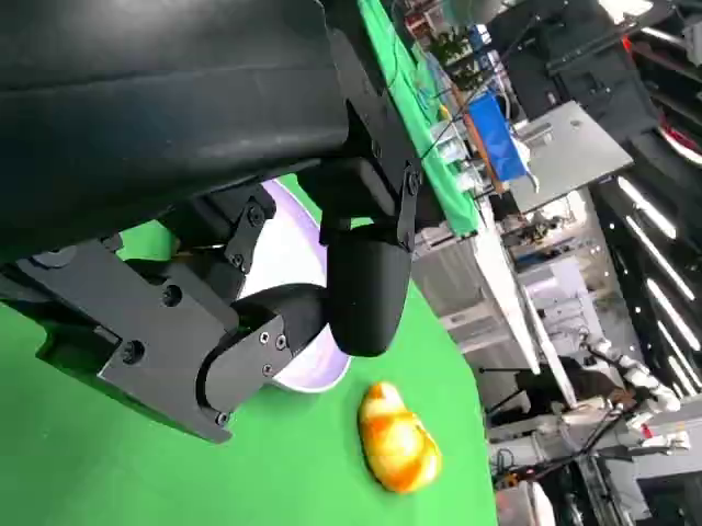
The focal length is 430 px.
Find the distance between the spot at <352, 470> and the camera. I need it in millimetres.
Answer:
Approximately 366 millimetres.
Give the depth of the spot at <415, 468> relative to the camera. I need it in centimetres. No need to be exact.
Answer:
Approximately 39 centimetres.
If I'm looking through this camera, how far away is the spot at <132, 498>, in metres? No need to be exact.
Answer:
Approximately 0.20 metres.
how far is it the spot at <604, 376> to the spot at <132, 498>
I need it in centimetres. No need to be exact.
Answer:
Approximately 323 centimetres.
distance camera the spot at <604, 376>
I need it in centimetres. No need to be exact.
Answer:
Approximately 284 centimetres.
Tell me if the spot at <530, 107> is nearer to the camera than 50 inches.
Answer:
No.
